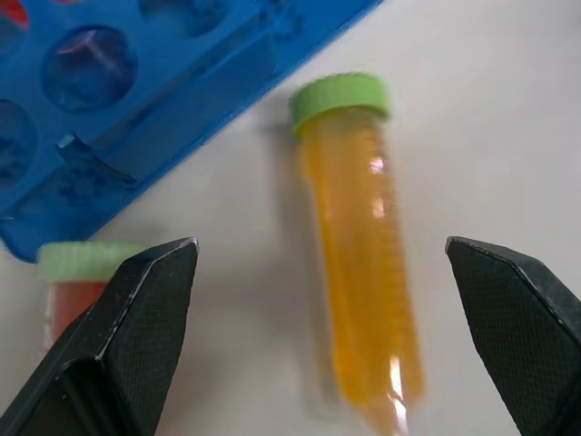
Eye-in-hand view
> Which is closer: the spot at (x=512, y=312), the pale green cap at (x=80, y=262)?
spot at (x=512, y=312)
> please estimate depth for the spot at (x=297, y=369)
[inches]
5
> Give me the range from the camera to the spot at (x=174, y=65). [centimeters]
12
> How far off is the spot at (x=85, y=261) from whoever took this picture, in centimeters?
11
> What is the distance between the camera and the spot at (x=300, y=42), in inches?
6
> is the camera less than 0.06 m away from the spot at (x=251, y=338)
No.
